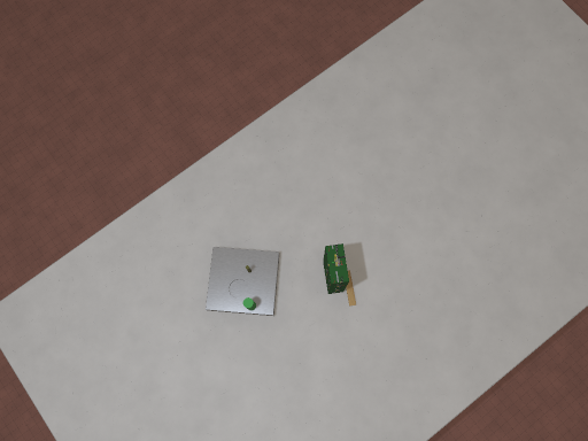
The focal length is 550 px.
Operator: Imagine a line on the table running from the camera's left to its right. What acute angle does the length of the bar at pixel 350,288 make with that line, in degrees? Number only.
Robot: 81
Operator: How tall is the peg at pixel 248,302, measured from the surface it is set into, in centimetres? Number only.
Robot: 6
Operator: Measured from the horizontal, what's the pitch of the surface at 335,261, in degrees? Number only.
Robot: 0
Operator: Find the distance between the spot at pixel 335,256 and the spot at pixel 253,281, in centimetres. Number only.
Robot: 20
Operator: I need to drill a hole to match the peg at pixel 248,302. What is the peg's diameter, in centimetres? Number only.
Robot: 2
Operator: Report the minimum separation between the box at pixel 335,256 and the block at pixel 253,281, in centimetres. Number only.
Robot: 8
